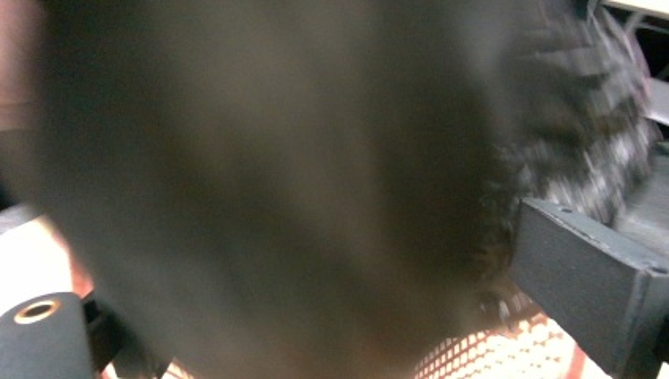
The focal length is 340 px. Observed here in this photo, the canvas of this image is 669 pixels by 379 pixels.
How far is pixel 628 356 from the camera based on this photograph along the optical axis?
0.187 feet

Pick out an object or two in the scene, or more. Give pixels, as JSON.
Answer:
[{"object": "bag", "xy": [261, 182]}]
